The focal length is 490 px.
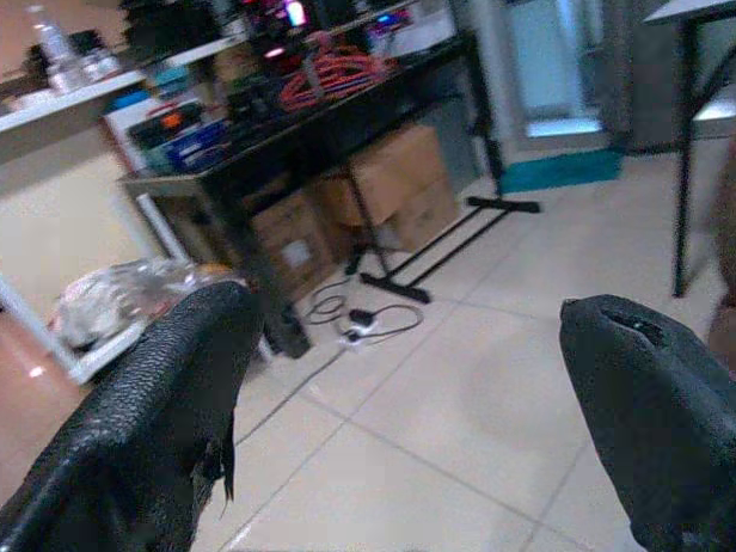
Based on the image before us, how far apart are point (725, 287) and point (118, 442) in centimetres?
87.2

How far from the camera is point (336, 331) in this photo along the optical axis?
1672 mm

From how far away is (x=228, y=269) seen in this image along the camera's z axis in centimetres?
152.0

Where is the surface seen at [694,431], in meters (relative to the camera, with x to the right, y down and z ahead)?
(0.044, 0.021, 0.065)

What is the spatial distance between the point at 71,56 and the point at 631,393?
1.922 m

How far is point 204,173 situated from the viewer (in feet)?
4.351

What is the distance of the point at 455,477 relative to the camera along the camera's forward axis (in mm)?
1063

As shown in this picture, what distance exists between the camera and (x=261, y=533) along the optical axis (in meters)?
1.114

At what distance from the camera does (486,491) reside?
1016 millimetres

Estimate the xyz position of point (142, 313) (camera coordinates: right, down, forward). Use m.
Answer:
(-0.673, 0.113, 1.467)

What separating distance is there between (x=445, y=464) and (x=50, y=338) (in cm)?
120.0

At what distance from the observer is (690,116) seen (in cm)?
101.8

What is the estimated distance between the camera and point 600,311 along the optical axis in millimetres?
88

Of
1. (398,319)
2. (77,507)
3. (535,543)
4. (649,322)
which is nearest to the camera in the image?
(77,507)

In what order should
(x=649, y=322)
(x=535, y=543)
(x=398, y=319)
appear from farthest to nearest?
1. (x=398, y=319)
2. (x=535, y=543)
3. (x=649, y=322)

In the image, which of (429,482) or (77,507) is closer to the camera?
(77,507)

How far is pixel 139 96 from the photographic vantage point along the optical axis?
1.658 meters

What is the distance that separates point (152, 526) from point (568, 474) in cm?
108.7

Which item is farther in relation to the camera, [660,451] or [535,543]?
[535,543]

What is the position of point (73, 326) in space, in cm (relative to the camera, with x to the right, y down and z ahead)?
(-94.9, 16.4, 157.8)

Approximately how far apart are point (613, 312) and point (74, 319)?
1800 mm

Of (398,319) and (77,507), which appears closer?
(77,507)
